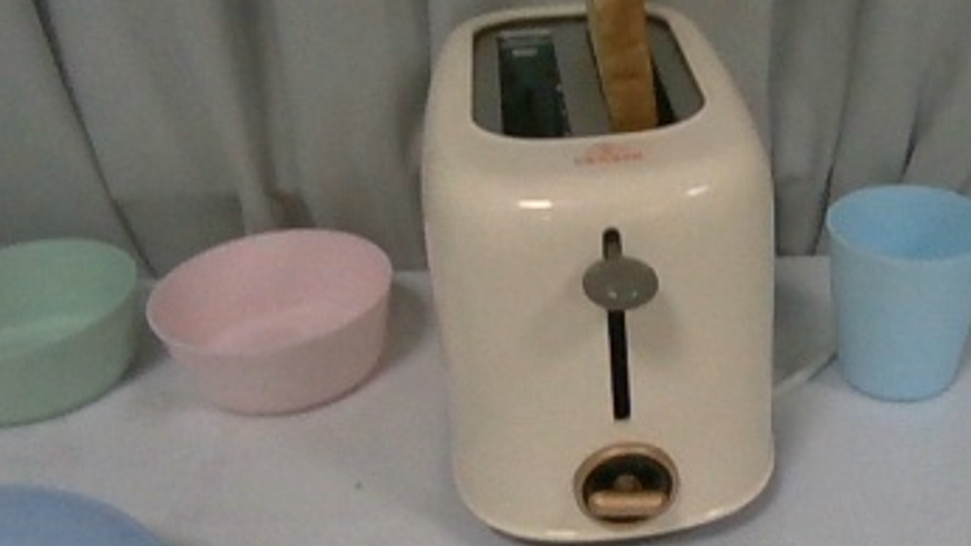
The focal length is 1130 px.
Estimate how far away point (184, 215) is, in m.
0.630
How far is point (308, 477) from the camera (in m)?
0.510
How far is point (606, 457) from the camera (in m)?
0.416
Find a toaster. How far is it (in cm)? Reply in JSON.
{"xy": [603, 263], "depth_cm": 37.1}
